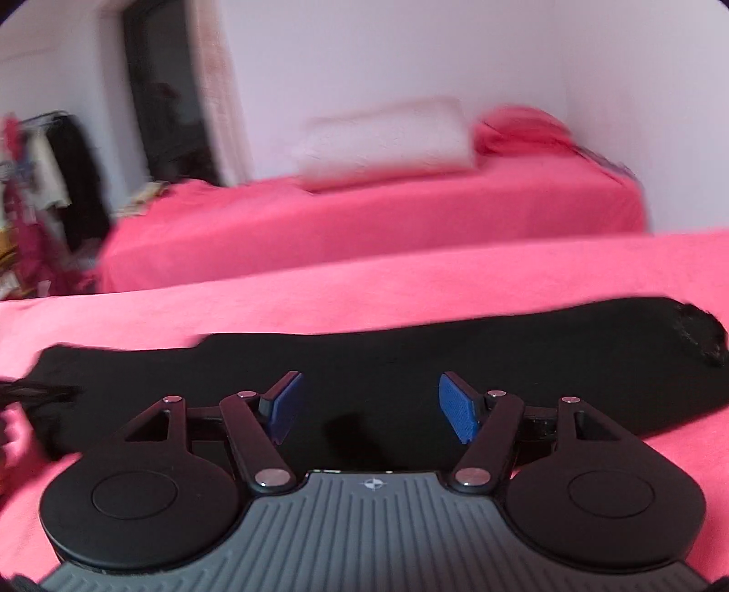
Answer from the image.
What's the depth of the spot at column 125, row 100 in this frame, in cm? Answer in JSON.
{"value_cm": 146.6}
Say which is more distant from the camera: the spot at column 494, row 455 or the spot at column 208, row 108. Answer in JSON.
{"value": "spot at column 208, row 108"}
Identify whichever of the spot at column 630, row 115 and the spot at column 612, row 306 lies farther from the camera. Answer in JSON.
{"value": "spot at column 630, row 115"}
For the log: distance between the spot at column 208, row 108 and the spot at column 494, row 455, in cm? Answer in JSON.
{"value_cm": 174.6}
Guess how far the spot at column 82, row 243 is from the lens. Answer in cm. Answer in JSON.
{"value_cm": 164.7}
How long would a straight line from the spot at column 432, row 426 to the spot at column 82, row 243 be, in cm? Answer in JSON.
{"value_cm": 250.8}
